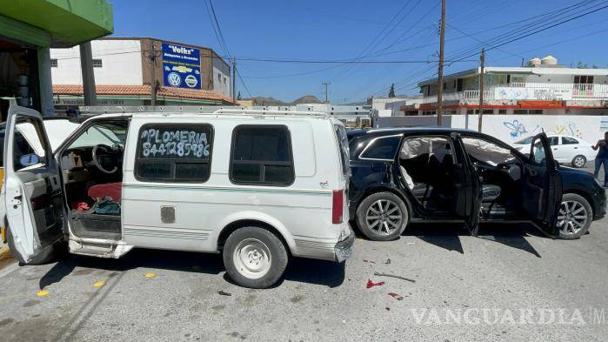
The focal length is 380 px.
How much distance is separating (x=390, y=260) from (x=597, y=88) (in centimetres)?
4183

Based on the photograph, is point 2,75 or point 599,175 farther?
point 599,175

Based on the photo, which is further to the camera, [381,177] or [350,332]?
[381,177]

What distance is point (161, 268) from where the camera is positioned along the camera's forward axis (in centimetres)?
457

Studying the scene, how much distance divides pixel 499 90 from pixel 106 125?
36514 mm

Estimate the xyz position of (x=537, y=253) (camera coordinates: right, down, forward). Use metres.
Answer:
(3.13, 1.10, 5.20)

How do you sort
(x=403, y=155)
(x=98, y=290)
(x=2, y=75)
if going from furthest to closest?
1. (x=2, y=75)
2. (x=403, y=155)
3. (x=98, y=290)

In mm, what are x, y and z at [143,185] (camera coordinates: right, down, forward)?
(-1695, 155, 4013)

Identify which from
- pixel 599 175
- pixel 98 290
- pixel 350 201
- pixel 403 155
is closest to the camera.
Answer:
pixel 98 290

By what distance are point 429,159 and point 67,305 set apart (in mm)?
5476

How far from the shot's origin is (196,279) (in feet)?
14.0

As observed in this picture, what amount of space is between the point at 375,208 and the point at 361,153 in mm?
857

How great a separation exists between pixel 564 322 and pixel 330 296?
2.10 metres

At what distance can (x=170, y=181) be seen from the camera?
3970 mm

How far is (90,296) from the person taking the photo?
387 cm

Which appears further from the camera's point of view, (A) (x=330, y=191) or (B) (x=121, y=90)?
(B) (x=121, y=90)

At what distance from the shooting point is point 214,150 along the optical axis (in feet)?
12.8

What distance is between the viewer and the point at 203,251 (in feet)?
13.4

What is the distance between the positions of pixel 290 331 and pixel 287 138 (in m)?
1.76

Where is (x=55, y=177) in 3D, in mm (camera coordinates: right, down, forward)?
(-2854, 69, 4354)

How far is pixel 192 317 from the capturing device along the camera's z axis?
3.49 meters

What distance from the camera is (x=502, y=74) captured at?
128ft

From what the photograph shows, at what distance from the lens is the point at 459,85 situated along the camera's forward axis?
4170 centimetres
